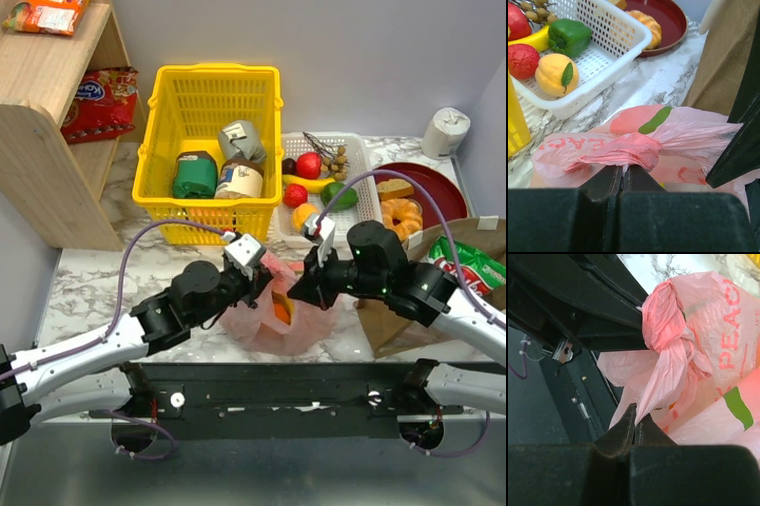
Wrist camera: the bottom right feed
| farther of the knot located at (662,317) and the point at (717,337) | point at (717,337) |
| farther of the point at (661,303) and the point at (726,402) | point at (726,402) |
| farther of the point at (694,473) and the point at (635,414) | point at (635,414) |
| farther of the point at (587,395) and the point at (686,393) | point at (587,395) |
